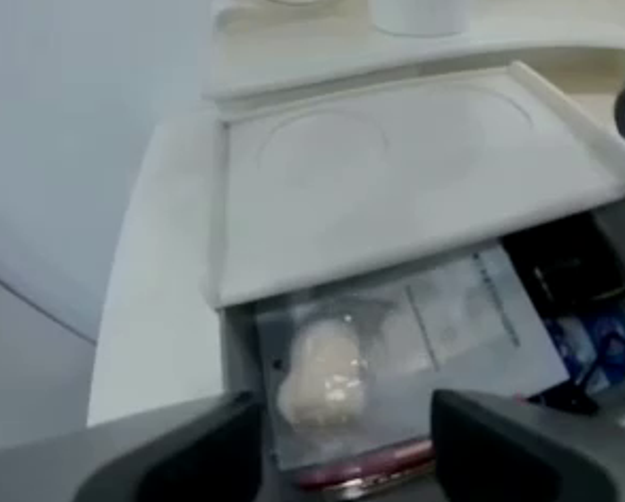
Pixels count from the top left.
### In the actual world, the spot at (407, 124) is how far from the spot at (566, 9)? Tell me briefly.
About 0.352 metres apart.

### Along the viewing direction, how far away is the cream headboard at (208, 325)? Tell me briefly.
The camera can't see the cream headboard from here.

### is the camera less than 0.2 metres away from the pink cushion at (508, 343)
I can't spot any pink cushion.

